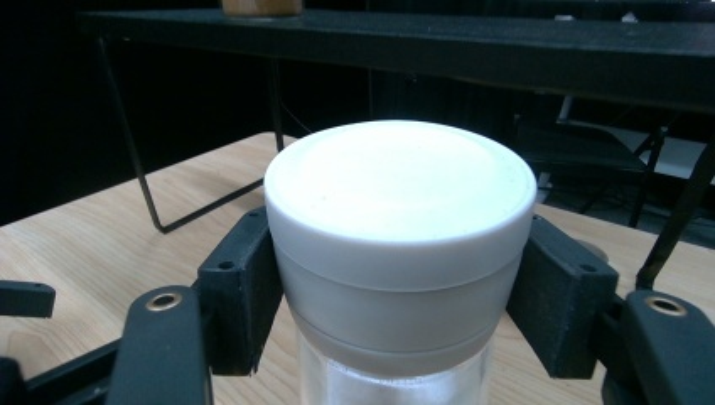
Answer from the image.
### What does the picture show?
A black robotic gripper holds a clear container with a white lid over a light wooden table, with a black shelf behind it.

### How far off is the white lid located at 400,189 from whoever took this picture? Give it in centimeters. Round it. Digits only.
7

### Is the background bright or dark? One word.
Dark

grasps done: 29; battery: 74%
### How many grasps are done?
29 grasps are done.

